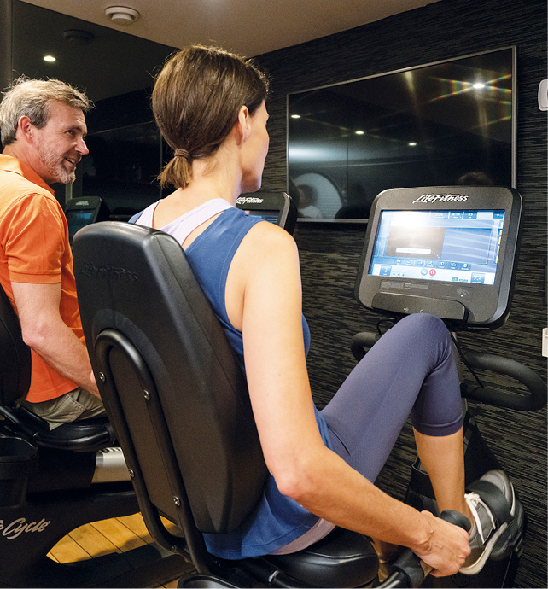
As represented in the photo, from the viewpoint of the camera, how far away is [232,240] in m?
0.90

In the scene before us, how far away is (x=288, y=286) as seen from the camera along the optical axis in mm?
831

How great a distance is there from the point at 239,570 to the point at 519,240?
3.45 ft

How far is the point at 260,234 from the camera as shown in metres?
0.88

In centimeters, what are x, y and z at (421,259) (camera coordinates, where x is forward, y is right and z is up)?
(160, 44, 10)

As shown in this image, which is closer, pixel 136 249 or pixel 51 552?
pixel 136 249

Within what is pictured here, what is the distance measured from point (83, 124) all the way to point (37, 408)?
3.51 ft

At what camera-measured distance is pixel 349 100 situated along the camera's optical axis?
2.80 meters

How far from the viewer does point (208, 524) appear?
92 cm

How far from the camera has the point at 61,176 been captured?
1984 millimetres

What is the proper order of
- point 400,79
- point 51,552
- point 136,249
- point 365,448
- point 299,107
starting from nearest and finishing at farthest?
point 136,249
point 365,448
point 51,552
point 400,79
point 299,107

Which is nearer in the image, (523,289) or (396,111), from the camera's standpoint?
(523,289)

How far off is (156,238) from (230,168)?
311 millimetres

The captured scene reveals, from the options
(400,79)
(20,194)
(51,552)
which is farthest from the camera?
(400,79)

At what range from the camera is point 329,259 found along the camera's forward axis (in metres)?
3.00

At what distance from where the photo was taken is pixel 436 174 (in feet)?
8.12

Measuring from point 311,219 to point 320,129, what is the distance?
0.49 m

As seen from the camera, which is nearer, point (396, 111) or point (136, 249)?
point (136, 249)

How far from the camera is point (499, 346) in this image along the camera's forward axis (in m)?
2.26

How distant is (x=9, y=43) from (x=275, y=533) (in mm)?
2982

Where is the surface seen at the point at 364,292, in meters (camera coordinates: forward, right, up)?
(1.71, 0.29, 0.01)

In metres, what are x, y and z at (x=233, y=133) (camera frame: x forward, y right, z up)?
(1.07, -0.08, 0.32)

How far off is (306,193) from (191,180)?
203 centimetres
